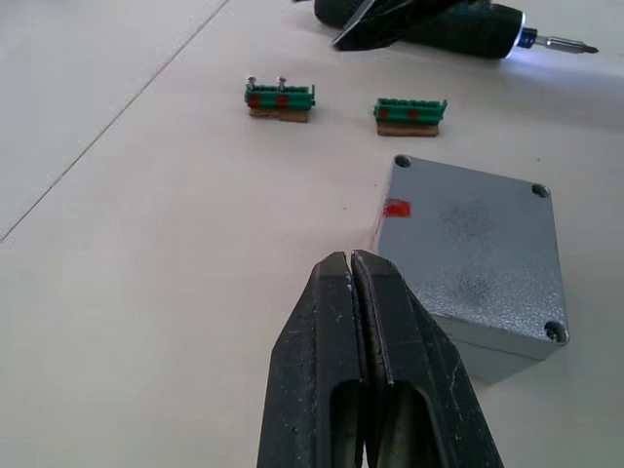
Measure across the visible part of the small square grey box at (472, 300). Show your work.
Physical span ≈ 8.6 cm
Edges: (455, 167), (483, 379)
Span in pixels = sqrt((483 - 455)^2 + (379 - 167)^2) = 214 px
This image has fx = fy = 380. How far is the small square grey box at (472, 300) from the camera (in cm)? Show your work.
Distance = focal length * physical span / span in pixels = 380 * 8.6 / 214 = 15.3 cm
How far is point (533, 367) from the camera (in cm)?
15.7
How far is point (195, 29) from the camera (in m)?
0.310
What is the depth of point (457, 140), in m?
0.243
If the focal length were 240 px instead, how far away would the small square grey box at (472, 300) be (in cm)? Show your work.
Distance = focal length * physical span / span in pixels = 240 * 8.6 / 214 = 9.6 cm
